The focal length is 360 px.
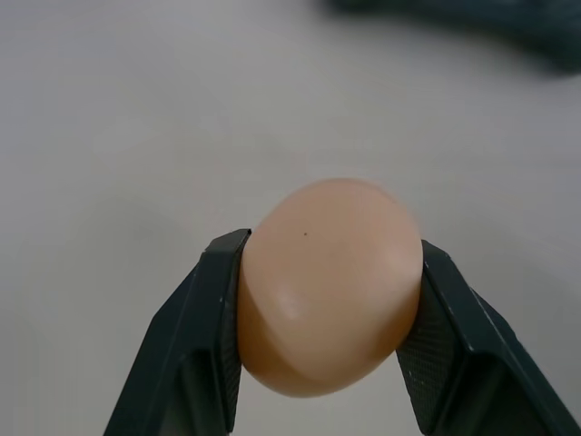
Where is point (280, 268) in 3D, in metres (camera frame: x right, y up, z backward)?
(-0.002, -0.010, -0.070)

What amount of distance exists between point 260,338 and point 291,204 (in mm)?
30

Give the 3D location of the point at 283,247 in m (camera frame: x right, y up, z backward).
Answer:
(-0.001, -0.006, -0.073)

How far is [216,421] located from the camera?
0.064 meters

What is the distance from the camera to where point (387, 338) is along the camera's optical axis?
0.227ft

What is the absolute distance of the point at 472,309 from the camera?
2.51 inches

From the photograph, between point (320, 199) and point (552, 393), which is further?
point (320, 199)

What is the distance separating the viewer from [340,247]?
0.070 m

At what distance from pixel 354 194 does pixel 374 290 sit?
23 millimetres

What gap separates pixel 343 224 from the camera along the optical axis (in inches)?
2.88

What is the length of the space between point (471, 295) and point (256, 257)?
42 millimetres

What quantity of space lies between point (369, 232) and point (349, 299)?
1.4 centimetres

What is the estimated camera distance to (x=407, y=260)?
7.2 centimetres

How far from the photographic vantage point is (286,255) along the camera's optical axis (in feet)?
0.235

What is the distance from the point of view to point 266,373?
7.0cm

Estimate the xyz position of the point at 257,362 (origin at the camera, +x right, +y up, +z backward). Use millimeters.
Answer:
(-6, -28, -70)

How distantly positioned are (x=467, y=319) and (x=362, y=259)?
0.021 m

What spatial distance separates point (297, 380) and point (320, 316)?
14 mm

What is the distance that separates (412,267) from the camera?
0.235 ft
